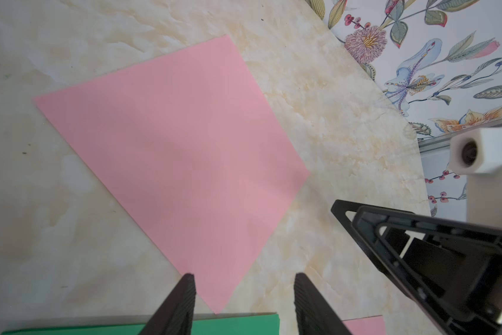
Is the pink paper at (170, 126) rightward of where the gripper currently is? Yes or no? no
If the hand keeps moving straight where it points, how far until the fingertips are level with the pink paper at (170, 126), in centimeters? Number only. 10.5
